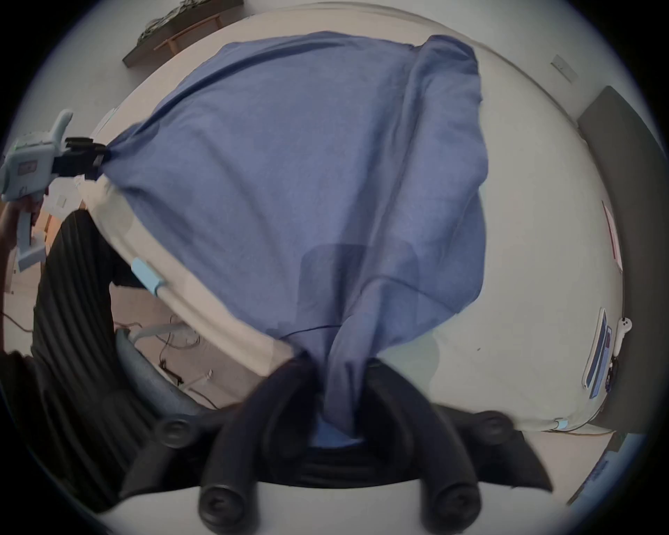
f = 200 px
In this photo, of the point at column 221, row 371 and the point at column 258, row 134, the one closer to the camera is the point at column 258, row 134.
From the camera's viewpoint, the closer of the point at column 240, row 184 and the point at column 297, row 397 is the point at column 297, row 397.
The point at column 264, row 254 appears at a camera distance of 0.14m.
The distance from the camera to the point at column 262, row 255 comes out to 0.14m.
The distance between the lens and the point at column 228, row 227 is 0.15m.
